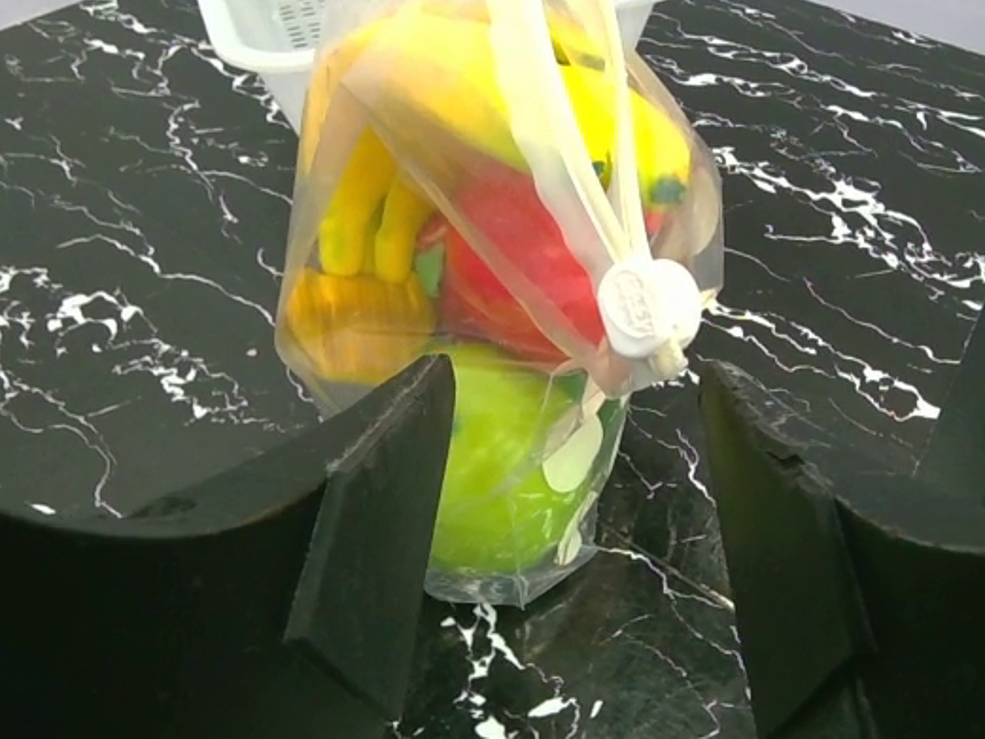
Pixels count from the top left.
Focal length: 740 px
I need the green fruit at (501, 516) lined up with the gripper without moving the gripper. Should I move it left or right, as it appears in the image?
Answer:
right
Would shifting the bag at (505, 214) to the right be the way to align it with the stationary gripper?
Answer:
Yes.
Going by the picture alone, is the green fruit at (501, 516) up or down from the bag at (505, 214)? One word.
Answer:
down
